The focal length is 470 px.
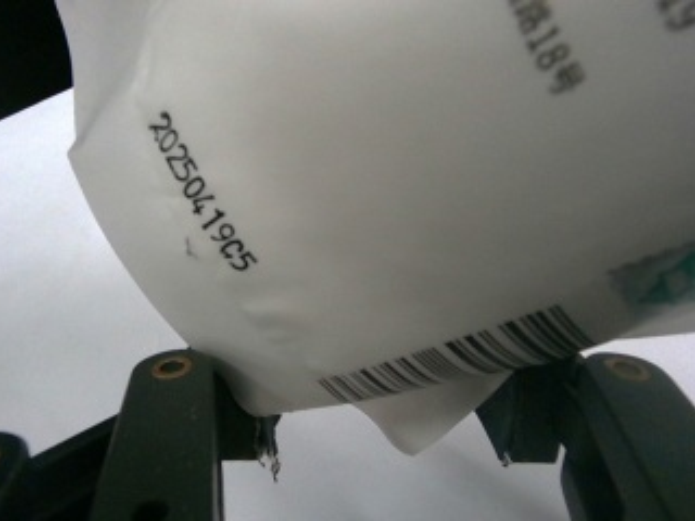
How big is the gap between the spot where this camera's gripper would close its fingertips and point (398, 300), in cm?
5.1

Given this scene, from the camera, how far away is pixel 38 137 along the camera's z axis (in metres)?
0.311

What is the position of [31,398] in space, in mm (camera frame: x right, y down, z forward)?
(-112, 49, 162)

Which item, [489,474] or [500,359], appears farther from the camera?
[489,474]

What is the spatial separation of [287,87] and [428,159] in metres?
0.018

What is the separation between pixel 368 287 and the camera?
0.062 meters

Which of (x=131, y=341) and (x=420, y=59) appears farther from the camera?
(x=131, y=341)

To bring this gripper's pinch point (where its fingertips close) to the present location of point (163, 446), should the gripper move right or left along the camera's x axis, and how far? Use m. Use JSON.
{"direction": "left", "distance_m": 0.027}

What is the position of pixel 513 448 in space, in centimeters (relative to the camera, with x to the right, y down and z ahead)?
(2.8, 3.1, 8.0)

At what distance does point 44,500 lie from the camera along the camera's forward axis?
60mm

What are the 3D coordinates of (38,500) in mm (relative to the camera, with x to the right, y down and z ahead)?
(-40, 31, 59)

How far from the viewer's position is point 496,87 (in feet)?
0.154

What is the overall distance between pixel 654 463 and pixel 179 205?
67 millimetres

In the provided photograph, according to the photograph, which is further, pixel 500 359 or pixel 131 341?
pixel 131 341

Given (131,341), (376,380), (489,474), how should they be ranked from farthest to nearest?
(131,341)
(489,474)
(376,380)

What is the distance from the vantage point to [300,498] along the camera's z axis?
130mm

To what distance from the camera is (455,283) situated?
5.8cm

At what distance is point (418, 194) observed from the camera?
0.177 feet

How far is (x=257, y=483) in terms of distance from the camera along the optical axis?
13.4 cm

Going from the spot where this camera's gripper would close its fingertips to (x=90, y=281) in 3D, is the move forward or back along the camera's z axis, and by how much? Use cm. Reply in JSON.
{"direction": "forward", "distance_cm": 9.0}

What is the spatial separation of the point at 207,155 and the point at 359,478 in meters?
0.106

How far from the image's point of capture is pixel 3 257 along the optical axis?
0.222 metres

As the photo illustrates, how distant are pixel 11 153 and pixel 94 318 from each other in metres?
0.190

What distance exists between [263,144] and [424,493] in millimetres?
109

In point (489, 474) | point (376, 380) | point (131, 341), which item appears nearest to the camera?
point (376, 380)

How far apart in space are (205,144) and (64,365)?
0.497 ft

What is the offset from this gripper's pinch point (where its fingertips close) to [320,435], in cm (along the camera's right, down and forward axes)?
(-1.3, 4.6, 2.9)
